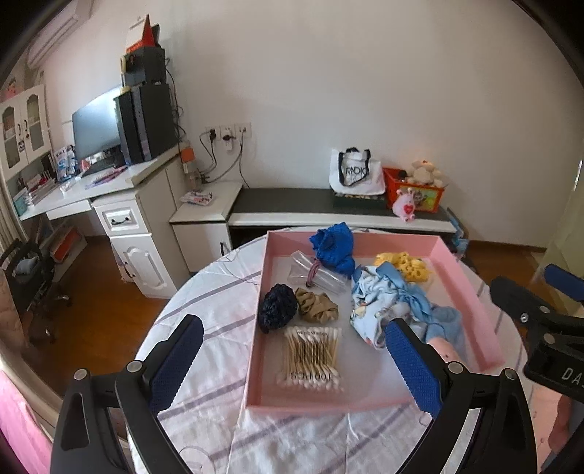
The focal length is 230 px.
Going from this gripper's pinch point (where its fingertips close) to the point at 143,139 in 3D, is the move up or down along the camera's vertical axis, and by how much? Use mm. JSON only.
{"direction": "up", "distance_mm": 642}

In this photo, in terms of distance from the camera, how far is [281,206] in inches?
51.72

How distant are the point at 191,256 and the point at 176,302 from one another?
1.05 m

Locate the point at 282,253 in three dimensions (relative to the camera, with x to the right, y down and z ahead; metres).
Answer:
(-0.018, 0.001, 0.471)

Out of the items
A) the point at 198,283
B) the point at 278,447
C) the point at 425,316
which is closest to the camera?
the point at 278,447

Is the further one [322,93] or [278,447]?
[322,93]

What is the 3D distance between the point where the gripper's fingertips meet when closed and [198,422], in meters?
0.25

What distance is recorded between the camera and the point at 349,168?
1231 mm

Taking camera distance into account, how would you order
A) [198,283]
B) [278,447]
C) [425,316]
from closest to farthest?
[278,447], [425,316], [198,283]

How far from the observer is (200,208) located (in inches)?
49.52

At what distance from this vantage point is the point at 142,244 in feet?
3.68

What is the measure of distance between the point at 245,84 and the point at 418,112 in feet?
3.36

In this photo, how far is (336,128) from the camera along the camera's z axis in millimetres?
1178

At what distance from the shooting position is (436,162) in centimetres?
121.3

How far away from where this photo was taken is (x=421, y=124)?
1076mm

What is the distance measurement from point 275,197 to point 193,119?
73.8 centimetres

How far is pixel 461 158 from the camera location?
115.0cm

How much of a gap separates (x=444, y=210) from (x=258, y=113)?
55.32 inches

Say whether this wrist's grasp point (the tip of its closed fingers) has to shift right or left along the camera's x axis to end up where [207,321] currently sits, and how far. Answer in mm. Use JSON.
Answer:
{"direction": "left", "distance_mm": 140}

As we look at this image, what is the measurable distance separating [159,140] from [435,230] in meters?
1.69

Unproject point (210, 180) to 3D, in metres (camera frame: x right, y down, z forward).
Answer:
(-0.545, -0.492, 1.445)

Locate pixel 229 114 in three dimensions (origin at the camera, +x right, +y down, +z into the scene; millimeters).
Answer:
(-368, -822, 1159)

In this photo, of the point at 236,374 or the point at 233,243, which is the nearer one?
the point at 236,374

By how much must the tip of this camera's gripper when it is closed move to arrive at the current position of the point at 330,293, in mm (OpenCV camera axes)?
(69, 36, 262)

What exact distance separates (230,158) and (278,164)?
1.018 feet

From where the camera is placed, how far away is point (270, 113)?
1151 mm

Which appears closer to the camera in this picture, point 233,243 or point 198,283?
point 198,283
